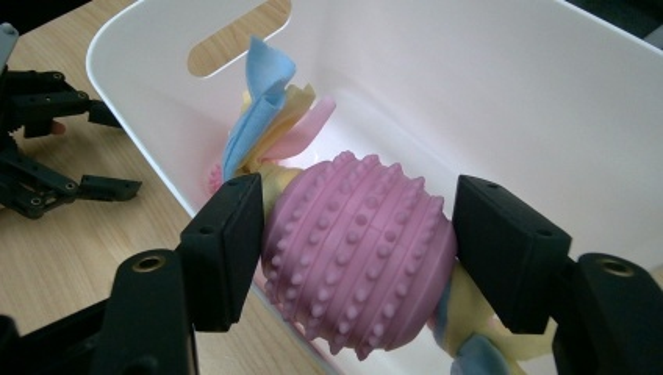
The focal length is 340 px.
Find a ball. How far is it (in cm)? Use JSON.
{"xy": [360, 253], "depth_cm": 8.4}
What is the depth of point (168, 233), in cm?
27.0
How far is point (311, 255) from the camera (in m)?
0.09
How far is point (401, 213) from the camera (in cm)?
8.6
